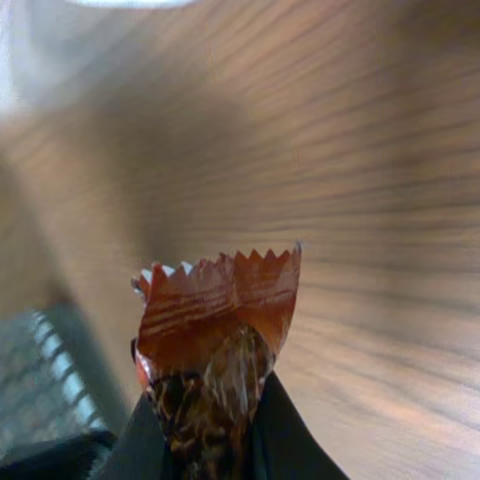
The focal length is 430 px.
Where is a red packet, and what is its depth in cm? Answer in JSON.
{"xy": [215, 322], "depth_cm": 7.2}
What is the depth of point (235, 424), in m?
0.07
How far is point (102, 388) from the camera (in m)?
0.58
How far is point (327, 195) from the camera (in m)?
0.15
